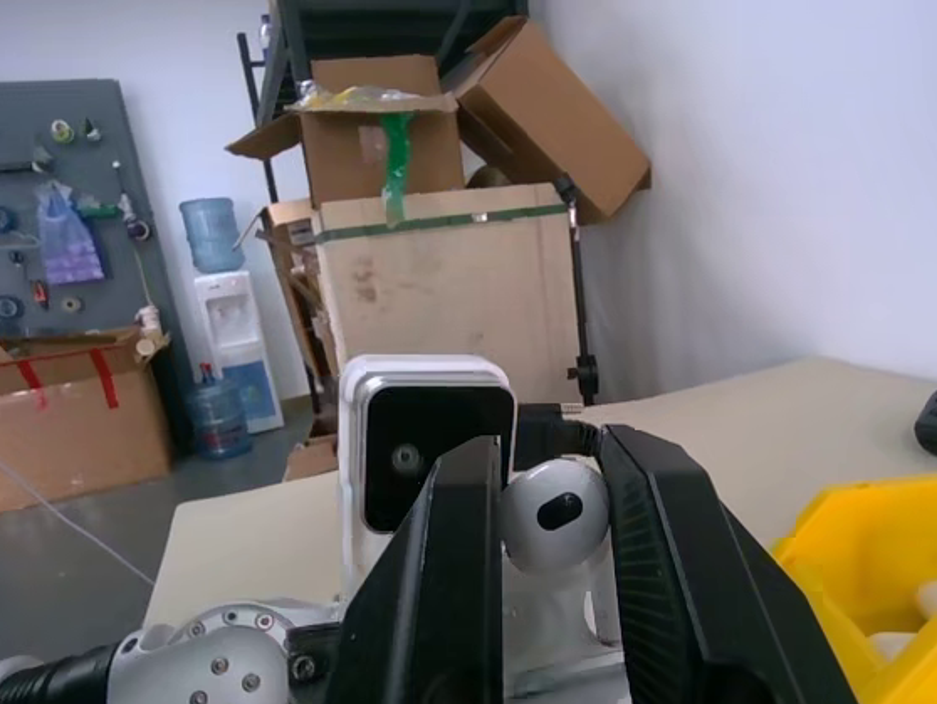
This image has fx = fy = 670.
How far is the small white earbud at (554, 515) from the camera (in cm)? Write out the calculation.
Actual span ≈ 1.5 cm
Endpoints: (542, 465), (567, 566)
Span in the image = sqrt((567 - 542)^2 + (566 - 465)^2) = 104 px
Depth = focal length * actual span / span in the image = 670 * 1.5 / 104 = 9.7 cm
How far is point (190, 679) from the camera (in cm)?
21.3
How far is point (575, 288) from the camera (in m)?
1.126
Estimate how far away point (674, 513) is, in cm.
7.2
